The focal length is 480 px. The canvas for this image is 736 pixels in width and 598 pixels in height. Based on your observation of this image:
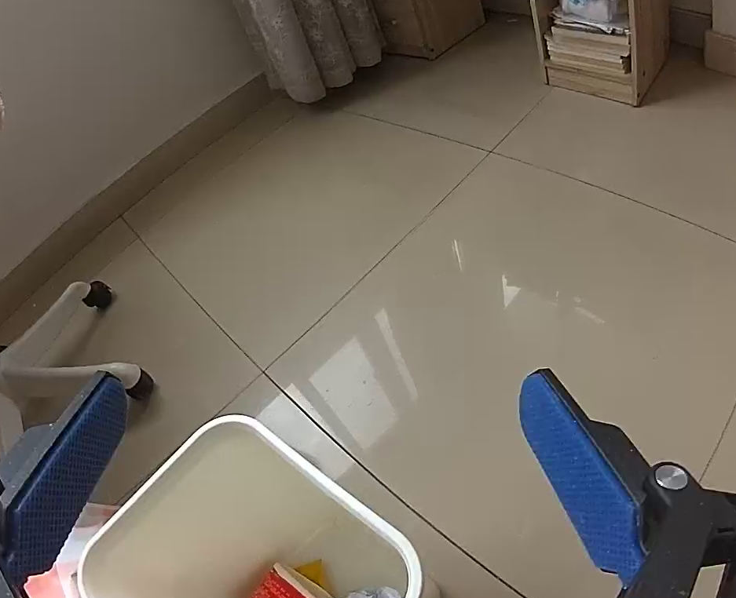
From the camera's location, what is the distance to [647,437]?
508 mm

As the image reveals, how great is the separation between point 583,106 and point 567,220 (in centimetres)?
35.8

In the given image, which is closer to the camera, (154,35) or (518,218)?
(518,218)

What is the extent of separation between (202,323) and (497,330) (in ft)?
1.673

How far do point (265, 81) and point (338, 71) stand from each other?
0.913ft

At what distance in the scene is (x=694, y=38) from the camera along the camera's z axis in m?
0.900

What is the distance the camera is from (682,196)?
0.694 m

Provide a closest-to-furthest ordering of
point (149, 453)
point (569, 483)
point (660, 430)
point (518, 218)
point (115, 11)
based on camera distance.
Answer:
point (569, 483)
point (660, 430)
point (149, 453)
point (518, 218)
point (115, 11)

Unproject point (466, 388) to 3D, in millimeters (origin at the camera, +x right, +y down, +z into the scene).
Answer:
(133, 120, 633)

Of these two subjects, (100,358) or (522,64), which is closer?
(100,358)

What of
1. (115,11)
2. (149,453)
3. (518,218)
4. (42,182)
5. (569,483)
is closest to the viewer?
(569,483)

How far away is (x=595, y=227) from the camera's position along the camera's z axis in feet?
2.366

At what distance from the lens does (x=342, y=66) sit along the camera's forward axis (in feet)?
3.715

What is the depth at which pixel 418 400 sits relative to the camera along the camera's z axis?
64.2 centimetres

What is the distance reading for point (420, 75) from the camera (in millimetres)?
1175

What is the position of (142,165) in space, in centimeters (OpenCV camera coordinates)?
(-60.9, -35.2, 117.4)

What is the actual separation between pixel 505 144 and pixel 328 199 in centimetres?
37.6

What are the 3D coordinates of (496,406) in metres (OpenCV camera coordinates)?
(0.167, 0.142, 0.603)

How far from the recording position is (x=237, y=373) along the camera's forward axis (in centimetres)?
74.9

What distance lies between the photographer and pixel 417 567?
26.3 cm

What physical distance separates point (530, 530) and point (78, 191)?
1245 mm

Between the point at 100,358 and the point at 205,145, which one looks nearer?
the point at 100,358

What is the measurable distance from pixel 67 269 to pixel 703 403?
1.377 meters
